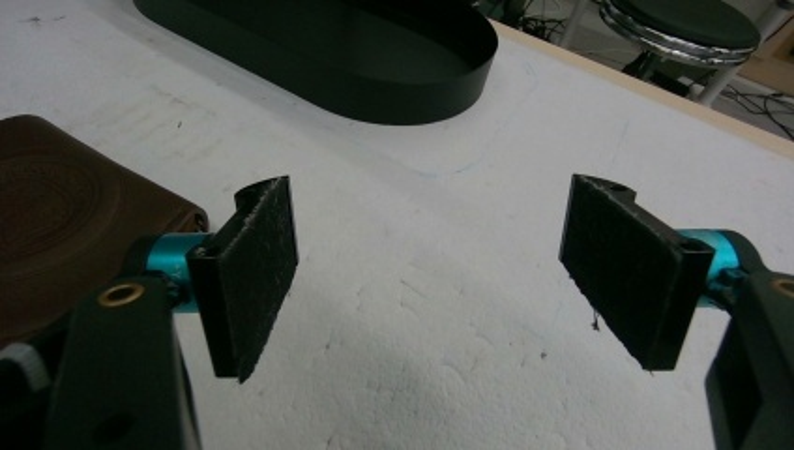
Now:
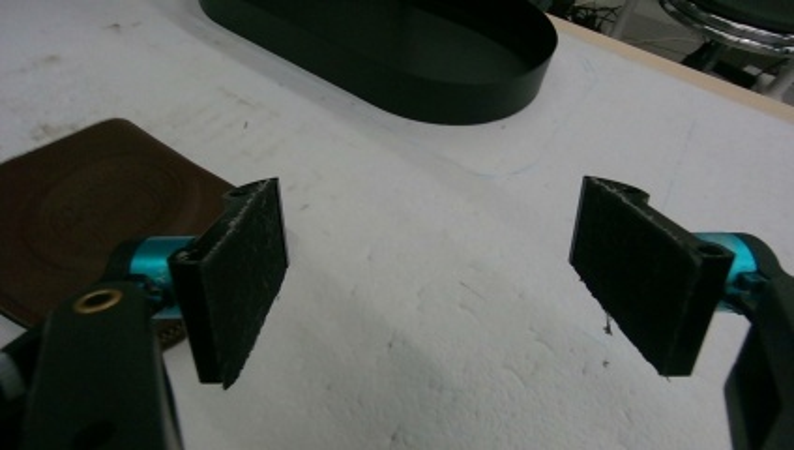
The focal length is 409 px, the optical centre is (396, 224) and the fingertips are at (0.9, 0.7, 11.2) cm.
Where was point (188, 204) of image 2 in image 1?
[105, 206]
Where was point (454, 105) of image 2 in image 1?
[399, 106]
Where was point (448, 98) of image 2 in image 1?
[390, 97]
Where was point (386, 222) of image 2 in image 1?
[326, 222]
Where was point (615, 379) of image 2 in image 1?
[552, 370]
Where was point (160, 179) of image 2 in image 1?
[75, 179]
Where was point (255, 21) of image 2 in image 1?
[191, 18]
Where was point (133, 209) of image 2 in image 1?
[42, 211]
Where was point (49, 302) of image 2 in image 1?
out of view
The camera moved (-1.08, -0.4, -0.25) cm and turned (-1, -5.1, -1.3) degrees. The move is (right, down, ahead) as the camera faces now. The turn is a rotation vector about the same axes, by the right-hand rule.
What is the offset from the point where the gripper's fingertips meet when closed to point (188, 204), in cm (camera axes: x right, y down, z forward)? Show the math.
Same point in image 1: (105, 206)
Lens distortion: small
With the camera's turn undone = (105, 206) rotated by (1, 5.1, 1.3) degrees = (157, 194)
Parallax in x = 157 − 188 = -31 px
Pixels from centre = 157 − 396 = -239 px
Depth = (focal length × move right − pixels from centre × move ahead) ÷ parallax = (409 × (-1.08) − (-239) × (-0.25)) ÷ (-31) = (-441.72 − 59.75) ÷ (-31) = -501.47 ÷ (-31) = 16.2 cm
Right of the camera = (x − centre x) × depth ÷ focal length = (188 − 396) × 16.2 ÷ 409 = -8.2 cm
Down from the camera = (y − centre y) × depth ÷ focal length = (204 − 224) × 16.2 ÷ 409 = -0.8 cm
Offset = (right, down, depth) − fingertips = (-8.2, -0.8, 16.2) − (0.9, 0.7, 11.2) = (-9.1, -1.5, 5.0) cm
Is that point where the fingertips would close? no
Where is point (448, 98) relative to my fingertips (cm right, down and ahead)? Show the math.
Same point in image 1: (390, 97)
Lens distortion: small
With the camera's turn undone = (390, 97) rotated by (1, 5.1, 1.3) degrees = (430, 89)
Parallax in x = 430 − 448 = -18 px
Pixels from centre = 430 − 396 = 34 px
Depth = (focal length × move right − pixels from centre × move ahead) ÷ parallax = (409 × (-1.08) − 34 × (-0.25)) ÷ (-18) = (-441.72 − (-8.5)) ÷ (-18) = -433.22 ÷ (-18) = 24.1 cm
Right of the camera = (x − centre x) × depth ÷ focal length = (448 − 396) × 24.1 ÷ 409 = 3.1 cm
Down from the camera = (y − centre y) × depth ÷ focal length = (98 − 224) × 24.1 ÷ 409 = -7.4 cm
Offset = (right, down, depth) − fingertips = (3.1, -7.4, 24.1) − (0.9, 0.7, 11.2) = (2.2, -8.1, 12.9) cm
Is that point where the fingertips would close? no
